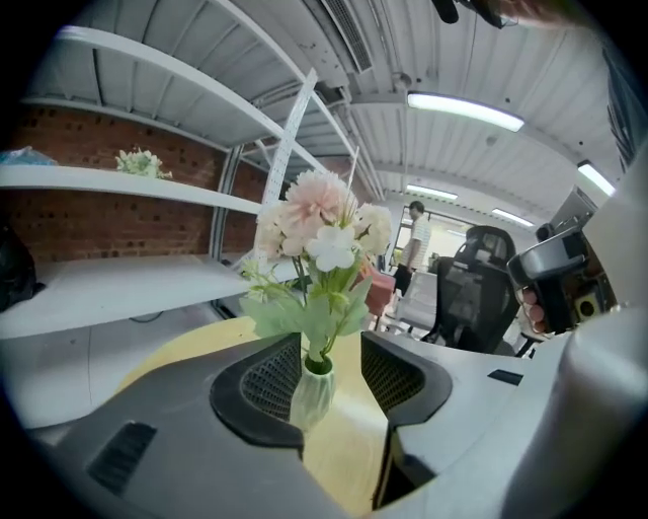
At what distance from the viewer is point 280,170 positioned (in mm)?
756

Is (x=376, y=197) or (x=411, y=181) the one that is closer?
(x=411, y=181)

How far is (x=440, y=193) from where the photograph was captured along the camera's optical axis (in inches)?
116.00

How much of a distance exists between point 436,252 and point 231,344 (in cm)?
599.0

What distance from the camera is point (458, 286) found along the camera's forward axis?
0.603 m

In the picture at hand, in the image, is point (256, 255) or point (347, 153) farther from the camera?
point (347, 153)

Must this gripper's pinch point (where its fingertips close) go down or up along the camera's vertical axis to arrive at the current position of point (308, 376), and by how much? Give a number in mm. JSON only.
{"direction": "down", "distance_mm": 57}

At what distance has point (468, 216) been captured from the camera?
3.987 m

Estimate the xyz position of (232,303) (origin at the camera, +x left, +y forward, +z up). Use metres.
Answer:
(0.844, 1.209, -0.400)

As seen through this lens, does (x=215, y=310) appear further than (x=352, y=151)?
No

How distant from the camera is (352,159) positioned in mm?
1505

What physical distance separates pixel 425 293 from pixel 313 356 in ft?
4.792

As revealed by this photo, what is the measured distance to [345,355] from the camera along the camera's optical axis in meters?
0.315

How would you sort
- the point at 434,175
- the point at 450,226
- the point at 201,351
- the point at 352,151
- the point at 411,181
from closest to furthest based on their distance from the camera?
the point at 201,351 → the point at 352,151 → the point at 434,175 → the point at 411,181 → the point at 450,226

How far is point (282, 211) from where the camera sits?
0.327ft

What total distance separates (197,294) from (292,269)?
76.6cm

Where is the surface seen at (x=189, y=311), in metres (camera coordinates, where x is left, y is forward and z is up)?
(1.025, 0.884, -0.396)

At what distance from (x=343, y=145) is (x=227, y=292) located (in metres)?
1.592

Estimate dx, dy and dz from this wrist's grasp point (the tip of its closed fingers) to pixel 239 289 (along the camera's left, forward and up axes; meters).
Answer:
(0.474, 0.631, -0.110)

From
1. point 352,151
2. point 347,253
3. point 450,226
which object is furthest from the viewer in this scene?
point 450,226

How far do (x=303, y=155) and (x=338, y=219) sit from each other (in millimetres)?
1004

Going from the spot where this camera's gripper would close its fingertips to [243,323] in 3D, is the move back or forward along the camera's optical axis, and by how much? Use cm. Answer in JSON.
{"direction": "forward", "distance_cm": 22.1}

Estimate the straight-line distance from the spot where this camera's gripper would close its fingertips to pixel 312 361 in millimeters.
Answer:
56

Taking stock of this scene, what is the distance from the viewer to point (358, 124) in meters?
2.065

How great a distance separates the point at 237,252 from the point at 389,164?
3.643 m

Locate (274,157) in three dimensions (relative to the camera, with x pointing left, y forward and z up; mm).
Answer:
(273, 692, 528)

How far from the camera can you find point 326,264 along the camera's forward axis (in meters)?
0.092
